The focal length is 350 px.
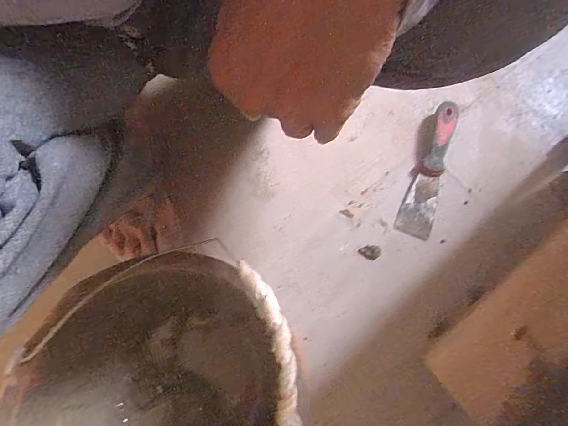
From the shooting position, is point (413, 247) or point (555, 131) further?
point (555, 131)

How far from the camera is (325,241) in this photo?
498 millimetres

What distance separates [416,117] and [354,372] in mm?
367

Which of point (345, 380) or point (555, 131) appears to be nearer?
point (345, 380)

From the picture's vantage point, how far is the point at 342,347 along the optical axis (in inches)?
18.07

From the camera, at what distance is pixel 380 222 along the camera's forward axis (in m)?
0.499

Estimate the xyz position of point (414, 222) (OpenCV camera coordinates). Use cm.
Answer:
(18.4, 1.4, 49.2)

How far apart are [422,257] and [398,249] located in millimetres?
34

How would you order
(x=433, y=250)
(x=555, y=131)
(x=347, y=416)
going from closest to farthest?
(x=347, y=416), (x=433, y=250), (x=555, y=131)

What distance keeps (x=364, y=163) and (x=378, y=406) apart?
0.318 m

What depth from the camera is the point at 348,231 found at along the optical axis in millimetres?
495

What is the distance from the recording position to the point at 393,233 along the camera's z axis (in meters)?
0.494

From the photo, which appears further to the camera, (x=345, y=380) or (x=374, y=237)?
(x=374, y=237)

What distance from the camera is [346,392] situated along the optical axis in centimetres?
43.8

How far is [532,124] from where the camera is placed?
1.852 feet

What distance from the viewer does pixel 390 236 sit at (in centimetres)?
49.3

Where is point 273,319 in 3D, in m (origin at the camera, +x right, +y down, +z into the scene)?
(-0.007, 0.084, 0.279)

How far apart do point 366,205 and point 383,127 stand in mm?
122

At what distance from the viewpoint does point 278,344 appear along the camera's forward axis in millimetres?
278

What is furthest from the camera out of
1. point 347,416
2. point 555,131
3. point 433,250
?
point 555,131

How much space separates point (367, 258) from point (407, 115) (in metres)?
0.227

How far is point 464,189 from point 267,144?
29.4 cm

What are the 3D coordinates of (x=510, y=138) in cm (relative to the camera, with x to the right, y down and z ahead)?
(34.2, -11.1, 53.0)
